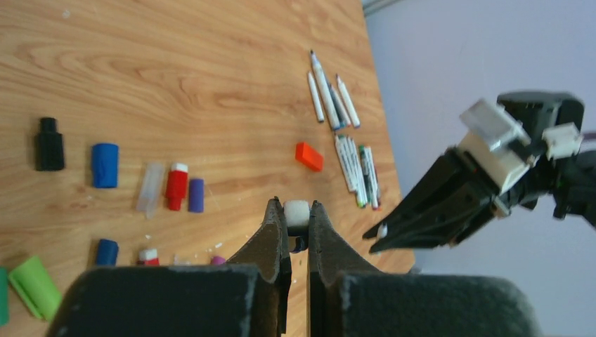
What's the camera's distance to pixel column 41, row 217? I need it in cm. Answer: I'd say 18.7 cm.
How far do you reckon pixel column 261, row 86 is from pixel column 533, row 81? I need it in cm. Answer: 61.6 cm
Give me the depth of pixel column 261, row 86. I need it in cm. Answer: It's about 38.9 cm away.
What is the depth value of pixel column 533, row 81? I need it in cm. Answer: Somewhere near 65.0 cm.
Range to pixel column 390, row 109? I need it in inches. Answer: About 32.3 in from the camera.
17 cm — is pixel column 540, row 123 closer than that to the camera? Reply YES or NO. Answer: NO
